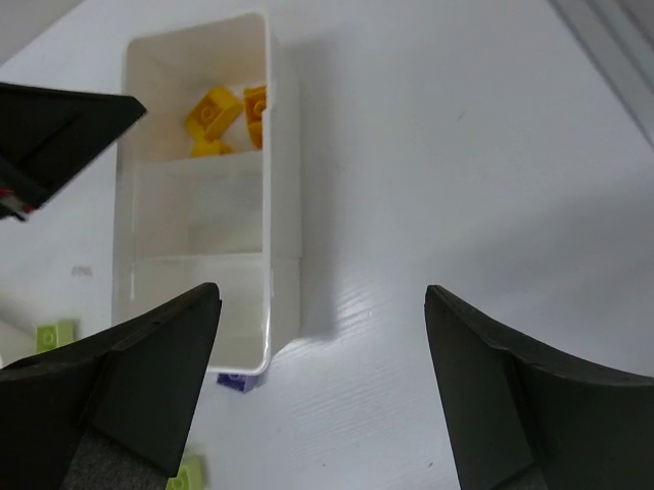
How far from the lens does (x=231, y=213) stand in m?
0.407

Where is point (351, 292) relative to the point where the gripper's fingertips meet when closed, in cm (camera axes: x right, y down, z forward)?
(2.0, 2.8, 22.3)

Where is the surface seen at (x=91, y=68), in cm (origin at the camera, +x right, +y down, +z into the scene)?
(-29.5, -20.9, 47.8)

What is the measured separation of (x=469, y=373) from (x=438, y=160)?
0.946 feet

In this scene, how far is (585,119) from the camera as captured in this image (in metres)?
0.332

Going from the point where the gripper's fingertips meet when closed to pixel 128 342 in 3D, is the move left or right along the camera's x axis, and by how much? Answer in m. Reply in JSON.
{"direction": "left", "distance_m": 0.040}

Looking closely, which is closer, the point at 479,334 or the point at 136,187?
the point at 479,334

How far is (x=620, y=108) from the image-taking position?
12.85 inches

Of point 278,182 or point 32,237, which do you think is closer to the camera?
point 278,182

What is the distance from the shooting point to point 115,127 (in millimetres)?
238

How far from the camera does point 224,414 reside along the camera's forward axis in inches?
15.53

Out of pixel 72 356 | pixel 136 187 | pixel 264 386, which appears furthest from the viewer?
pixel 264 386

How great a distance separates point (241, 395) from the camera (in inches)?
15.41

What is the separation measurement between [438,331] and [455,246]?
23.3 cm

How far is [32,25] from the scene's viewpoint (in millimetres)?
493

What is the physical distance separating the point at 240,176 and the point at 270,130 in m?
0.112

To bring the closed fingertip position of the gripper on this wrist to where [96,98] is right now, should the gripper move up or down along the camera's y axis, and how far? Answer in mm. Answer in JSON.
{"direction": "up", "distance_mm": 103}

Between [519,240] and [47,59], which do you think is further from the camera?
[47,59]

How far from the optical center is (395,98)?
37.7 cm

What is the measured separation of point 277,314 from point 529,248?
0.216 meters

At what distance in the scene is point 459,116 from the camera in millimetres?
360

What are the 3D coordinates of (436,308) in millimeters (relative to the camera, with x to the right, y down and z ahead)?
(33, 22, 132)

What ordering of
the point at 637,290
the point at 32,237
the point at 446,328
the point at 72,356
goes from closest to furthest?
1. the point at 72,356
2. the point at 446,328
3. the point at 637,290
4. the point at 32,237

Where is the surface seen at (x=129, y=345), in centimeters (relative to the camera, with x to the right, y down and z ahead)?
(-4.5, 2.2, 8.6)

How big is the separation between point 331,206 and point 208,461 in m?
0.280

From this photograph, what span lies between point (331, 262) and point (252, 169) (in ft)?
0.384

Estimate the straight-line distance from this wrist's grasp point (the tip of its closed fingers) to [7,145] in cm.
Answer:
18.9
